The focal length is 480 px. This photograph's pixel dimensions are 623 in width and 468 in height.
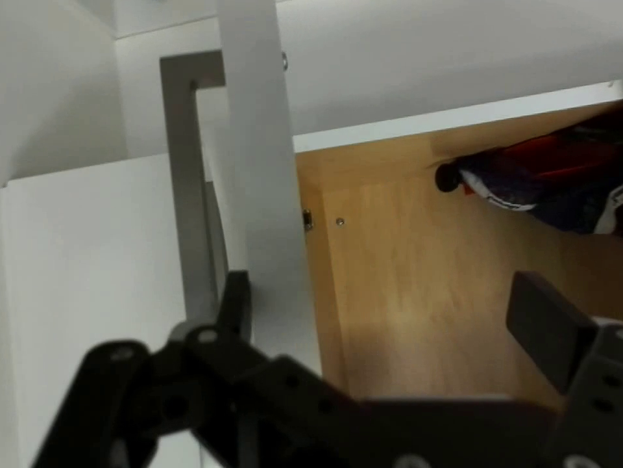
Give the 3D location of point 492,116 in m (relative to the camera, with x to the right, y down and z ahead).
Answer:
(0.166, -0.108, 0.449)

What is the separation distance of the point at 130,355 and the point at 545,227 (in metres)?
0.717

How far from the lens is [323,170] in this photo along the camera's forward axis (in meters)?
0.579

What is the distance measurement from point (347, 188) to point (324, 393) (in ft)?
2.224

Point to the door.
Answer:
[274, 195]

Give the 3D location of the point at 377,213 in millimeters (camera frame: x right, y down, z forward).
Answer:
(103, -32, 753)

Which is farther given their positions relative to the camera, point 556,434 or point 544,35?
point 544,35

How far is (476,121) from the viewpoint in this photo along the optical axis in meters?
0.450

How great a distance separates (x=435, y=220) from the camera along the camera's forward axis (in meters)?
0.738

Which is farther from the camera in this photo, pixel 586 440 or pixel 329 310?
pixel 329 310

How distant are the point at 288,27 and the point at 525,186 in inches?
18.94

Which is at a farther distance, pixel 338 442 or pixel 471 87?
pixel 471 87

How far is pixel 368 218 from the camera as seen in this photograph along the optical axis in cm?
75.5

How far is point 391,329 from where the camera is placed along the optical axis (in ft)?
2.421

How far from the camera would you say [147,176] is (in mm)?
501

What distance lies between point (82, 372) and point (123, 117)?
2.728 feet

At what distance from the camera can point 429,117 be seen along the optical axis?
0.454 metres

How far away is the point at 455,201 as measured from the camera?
0.734 meters
